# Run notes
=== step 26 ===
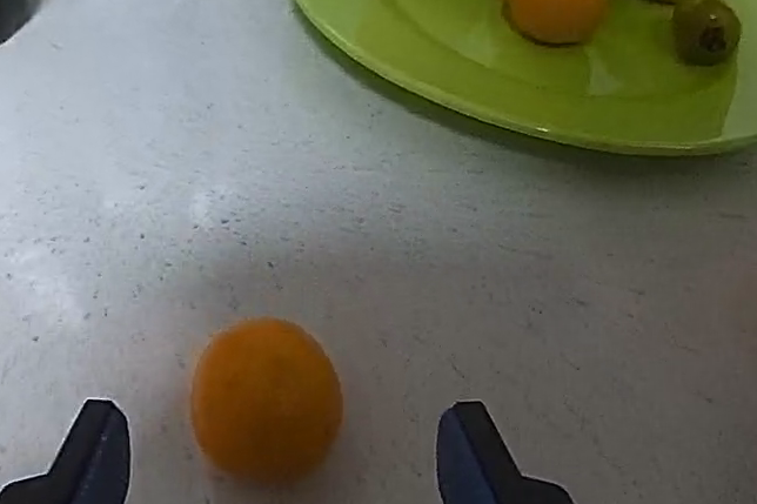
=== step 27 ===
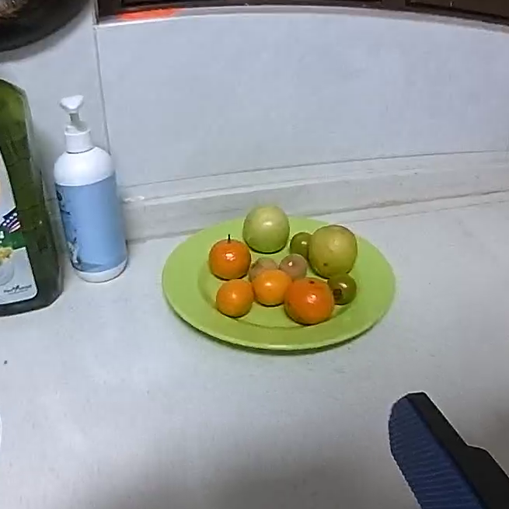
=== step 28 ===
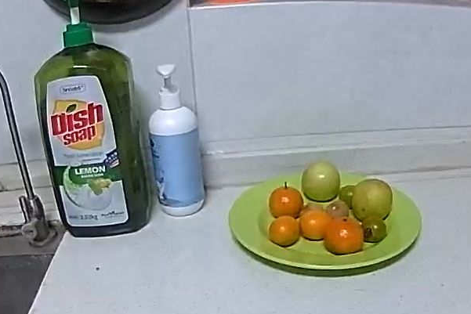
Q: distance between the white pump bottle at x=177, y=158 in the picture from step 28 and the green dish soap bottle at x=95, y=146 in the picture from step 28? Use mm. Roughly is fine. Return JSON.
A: {"estimate_mm": 102}
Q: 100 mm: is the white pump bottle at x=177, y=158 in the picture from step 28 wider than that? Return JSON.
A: {"estimate": false}
